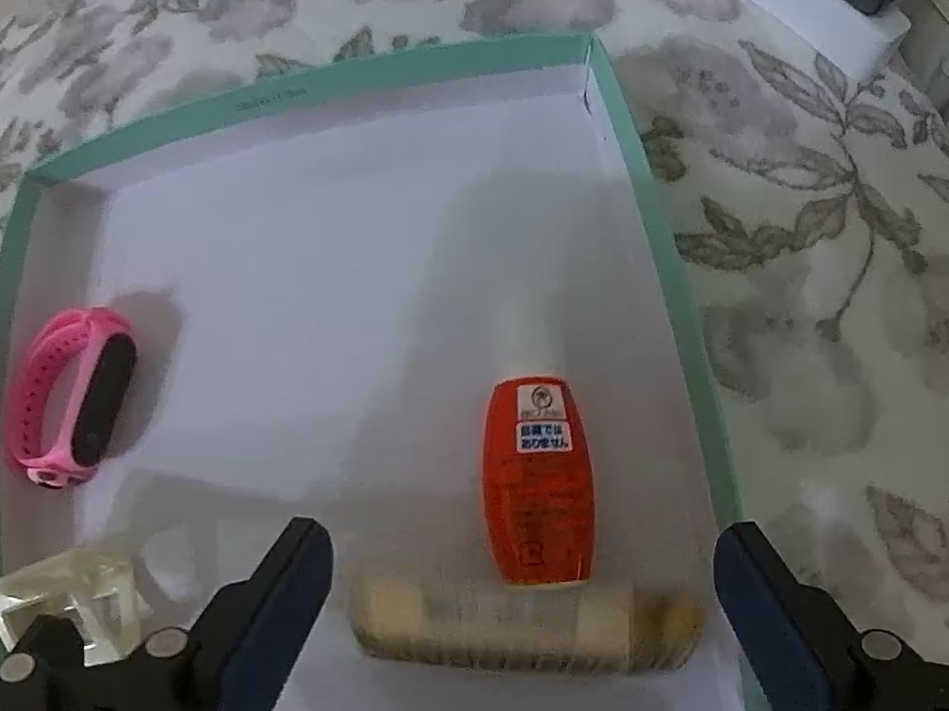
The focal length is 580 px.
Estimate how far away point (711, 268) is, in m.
0.182
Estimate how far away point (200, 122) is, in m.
0.176
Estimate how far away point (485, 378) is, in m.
0.167
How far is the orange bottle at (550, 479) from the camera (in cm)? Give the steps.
Actual size: about 2.8 cm
Edges: (481, 484), (593, 477)
Apparent size = sqrt((593 - 481)^2 + (484 - 477)^2) = 112 px
Distance = focal length * actual size / apparent size = 580 * 2.8 / 112 = 14.5 cm
